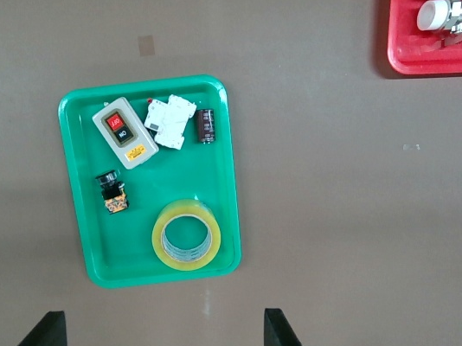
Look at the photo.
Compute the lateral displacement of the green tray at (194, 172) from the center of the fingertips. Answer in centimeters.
right 2.0 centimeters
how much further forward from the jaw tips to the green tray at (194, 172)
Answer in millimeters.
409 millimeters
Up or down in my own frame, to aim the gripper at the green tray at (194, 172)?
up
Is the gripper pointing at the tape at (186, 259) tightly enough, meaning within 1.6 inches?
nope
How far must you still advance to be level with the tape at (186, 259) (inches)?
15.0 inches
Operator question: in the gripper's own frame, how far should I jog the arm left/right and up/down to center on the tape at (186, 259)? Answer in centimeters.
right 0.7 centimeters, then down 8.7 centimeters
